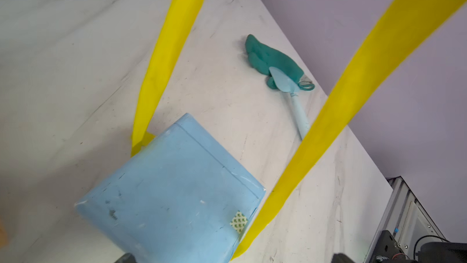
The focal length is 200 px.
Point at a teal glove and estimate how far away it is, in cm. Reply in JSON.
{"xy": [263, 57], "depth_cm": 46.0}
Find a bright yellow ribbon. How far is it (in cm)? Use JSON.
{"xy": [424, 5], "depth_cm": 6.4}
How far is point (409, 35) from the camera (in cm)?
6.9
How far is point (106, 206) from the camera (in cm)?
16.6
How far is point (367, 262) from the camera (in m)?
0.393
